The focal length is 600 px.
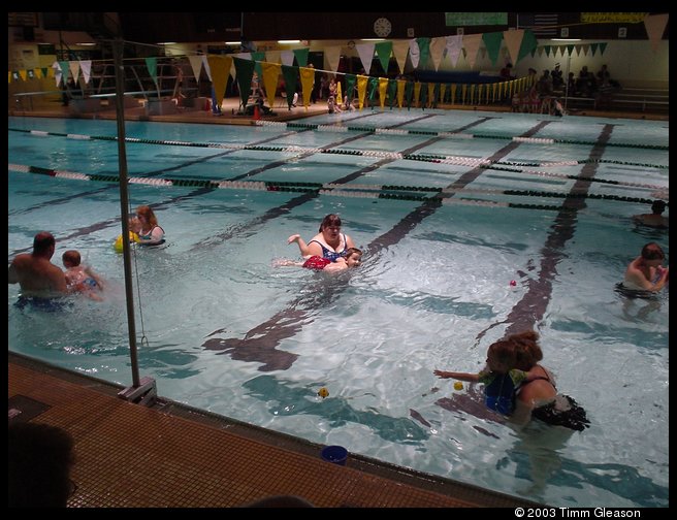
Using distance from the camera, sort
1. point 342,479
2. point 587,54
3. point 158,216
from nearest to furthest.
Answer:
point 342,479, point 158,216, point 587,54

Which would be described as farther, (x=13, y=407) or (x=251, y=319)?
(x=251, y=319)

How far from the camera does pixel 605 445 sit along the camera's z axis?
3.88m

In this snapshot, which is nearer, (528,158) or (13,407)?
(13,407)

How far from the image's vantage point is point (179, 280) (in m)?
6.69

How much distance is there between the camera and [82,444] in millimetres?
2975

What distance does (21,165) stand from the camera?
40.4 ft

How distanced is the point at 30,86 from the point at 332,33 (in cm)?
1437

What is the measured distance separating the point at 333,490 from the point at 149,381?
4.94 ft

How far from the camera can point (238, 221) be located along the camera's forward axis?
9.02m

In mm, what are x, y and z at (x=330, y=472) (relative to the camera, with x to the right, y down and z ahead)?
(-36, 986, 2781)

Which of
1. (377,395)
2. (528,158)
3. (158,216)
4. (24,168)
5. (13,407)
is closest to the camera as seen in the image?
(13,407)

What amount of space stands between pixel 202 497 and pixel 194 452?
1.17 ft

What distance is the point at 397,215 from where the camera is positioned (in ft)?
30.7

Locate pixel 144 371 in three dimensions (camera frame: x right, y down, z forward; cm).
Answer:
(-156, 90, 482)

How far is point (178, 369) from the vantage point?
15.9 ft

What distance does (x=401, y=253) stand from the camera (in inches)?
300

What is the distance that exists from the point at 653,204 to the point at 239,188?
6.28 metres

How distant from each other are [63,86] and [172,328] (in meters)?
26.1

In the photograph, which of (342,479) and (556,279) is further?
(556,279)

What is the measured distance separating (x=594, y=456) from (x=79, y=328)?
4402 millimetres

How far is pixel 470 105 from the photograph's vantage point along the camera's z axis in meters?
25.8

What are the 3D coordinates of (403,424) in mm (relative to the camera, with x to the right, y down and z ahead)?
(442, 1128, 4102)
